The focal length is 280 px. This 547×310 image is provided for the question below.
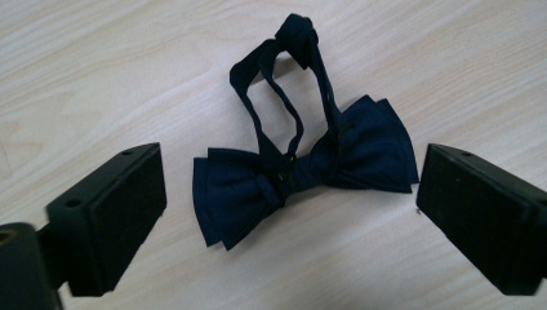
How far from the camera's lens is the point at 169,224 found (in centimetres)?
15.6

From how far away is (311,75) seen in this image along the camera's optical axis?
160mm

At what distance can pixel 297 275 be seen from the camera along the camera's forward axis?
0.15 meters

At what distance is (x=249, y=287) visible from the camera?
5.82 inches

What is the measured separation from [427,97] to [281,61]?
8.4 centimetres

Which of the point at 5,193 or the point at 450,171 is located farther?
the point at 5,193

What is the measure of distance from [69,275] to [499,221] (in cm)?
10.0

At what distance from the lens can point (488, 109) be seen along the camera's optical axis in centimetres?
15.1

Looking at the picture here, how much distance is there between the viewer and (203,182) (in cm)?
14.8

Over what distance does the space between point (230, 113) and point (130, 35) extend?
8.2cm

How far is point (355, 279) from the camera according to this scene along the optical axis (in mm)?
144

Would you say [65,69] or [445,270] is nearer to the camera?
[445,270]

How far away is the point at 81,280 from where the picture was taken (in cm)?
6.3

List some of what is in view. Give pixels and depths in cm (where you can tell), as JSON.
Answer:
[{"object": "dark navy bow tie", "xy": [303, 171]}, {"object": "pale wooden table", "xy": [97, 78], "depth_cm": 17.1}]

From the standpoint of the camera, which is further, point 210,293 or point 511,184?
point 210,293

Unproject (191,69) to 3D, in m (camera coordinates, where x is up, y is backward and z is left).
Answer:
(0.051, -0.167, 0.049)

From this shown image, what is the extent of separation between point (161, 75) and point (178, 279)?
118mm

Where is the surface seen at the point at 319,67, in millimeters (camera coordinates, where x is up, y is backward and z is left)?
(40, -129, -21)
